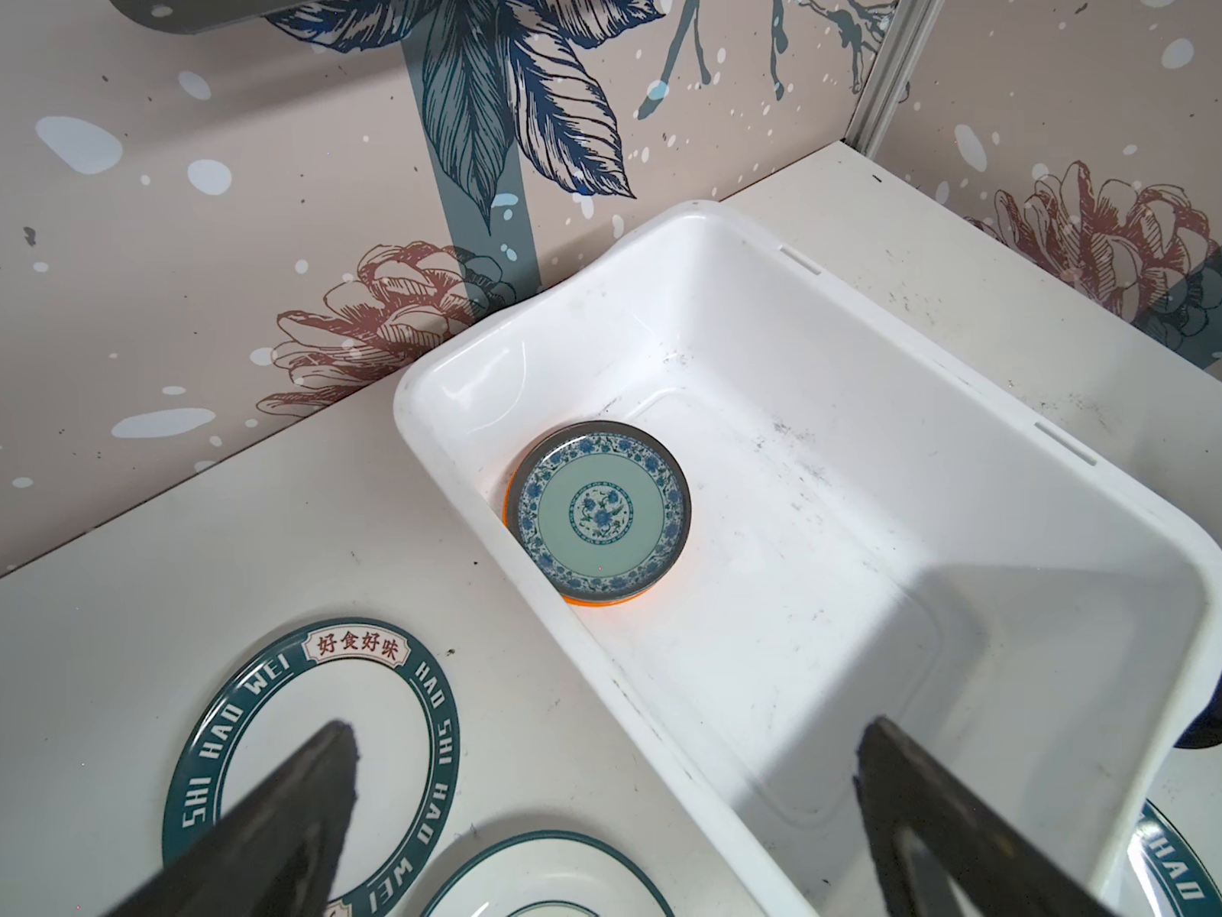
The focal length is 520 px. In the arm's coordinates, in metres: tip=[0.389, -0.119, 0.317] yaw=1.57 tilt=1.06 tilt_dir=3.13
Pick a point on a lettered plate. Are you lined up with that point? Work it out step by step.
Lettered plate: pixel (351, 670)
Where the gripper would land if lowered vertically: (594, 801)
Error right in the image ≈ -0.177 m
Error up in the image ≈ 0.077 m
Image right, in the arm's axes = (cos(yaw), sin(yaw)) = (cos(1.57), sin(1.57)) = (0.001, 1.000)
Image up, in the arm's axes = (-sin(yaw), cos(yaw)) = (-1.000, 0.001)
Move = error right * image right + error up * image up = -0.177 * (0.001, 1.000) + 0.077 * (-1.000, 0.001) = (-0.077, -0.177) m
Goal = tip + move = (0.389, -0.119) + (-0.077, -0.177) = (0.312, -0.296) m
Length of the move = sqrt((-0.077)^2 + (-0.177)^2) = 0.193 m
Lined up (within 0.02 m)? 0.193 >= 0.02, so no
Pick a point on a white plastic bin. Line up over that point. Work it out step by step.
White plastic bin: pixel (926, 568)
Where the gripper would land if lowered vertically: (594, 801)
Error right in the image ≈ 0.275 m
Error up in the image ≈ 0.147 m
Image right, in the arm's axes = (cos(yaw), sin(yaw)) = (cos(1.57), sin(1.57)) = (0.001, 1.000)
Image up, in the arm's axes = (-sin(yaw), cos(yaw)) = (-1.000, 0.001)
Move = error right * image right + error up * image up = 0.275 * (0.001, 1.000) + 0.147 * (-1.000, 0.001) = (-0.147, 0.275) m
Goal = tip + move = (0.389, -0.119) + (-0.147, 0.275) = (0.242, 0.156) m
Length of the move = sqrt((-0.147)^2 + 0.275^2) = 0.312 m
Lined up already (within 0.02 m)? 0.312 >= 0.02, so no
